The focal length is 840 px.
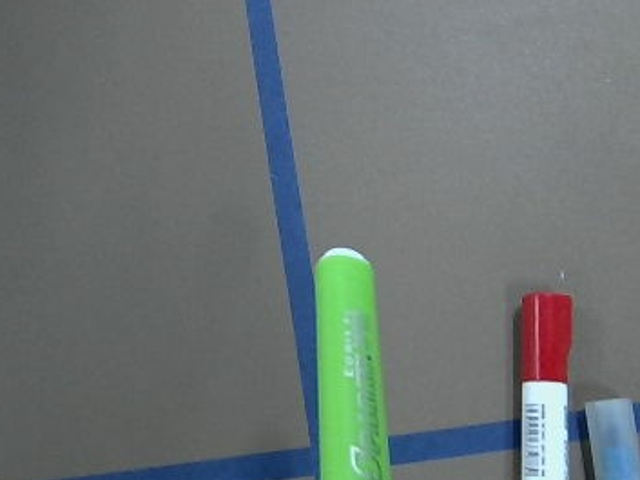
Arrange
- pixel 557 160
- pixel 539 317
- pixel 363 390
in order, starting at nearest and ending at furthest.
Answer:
pixel 363 390, pixel 539 317, pixel 557 160

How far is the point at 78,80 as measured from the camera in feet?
1.085

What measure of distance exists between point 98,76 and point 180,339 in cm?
11.1

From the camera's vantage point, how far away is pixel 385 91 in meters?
0.326

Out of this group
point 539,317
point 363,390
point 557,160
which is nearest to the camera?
point 363,390

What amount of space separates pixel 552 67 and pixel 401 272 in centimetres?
10.0

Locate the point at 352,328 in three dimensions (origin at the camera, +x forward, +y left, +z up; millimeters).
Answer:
(202, -8, -21)

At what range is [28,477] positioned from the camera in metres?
0.292

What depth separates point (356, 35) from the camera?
33.3cm

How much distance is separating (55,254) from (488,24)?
0.189m

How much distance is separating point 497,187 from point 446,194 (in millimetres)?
19

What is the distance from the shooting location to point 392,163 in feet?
1.046

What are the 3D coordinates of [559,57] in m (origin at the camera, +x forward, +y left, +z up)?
(0.328, -0.092, 0.070)

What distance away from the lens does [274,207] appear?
0.316 m

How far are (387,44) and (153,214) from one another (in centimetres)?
11.3

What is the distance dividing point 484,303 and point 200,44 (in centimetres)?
15.0

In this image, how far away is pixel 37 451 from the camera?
0.294 meters

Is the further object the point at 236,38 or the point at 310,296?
the point at 236,38

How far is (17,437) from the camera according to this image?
0.296 m

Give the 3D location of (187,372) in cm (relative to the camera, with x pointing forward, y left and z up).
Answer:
(30.0, 4.8, -4.8)

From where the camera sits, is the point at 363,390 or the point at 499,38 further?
the point at 499,38

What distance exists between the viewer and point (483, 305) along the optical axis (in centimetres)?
30.4

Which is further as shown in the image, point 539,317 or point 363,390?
point 539,317
